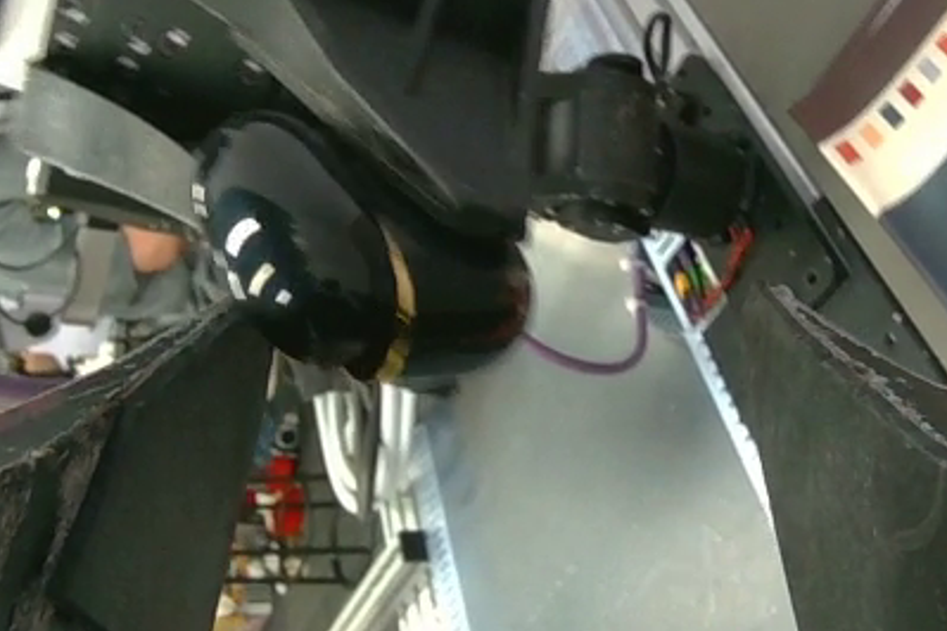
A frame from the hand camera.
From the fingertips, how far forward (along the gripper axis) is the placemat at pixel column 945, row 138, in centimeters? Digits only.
21.3
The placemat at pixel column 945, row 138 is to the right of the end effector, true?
yes
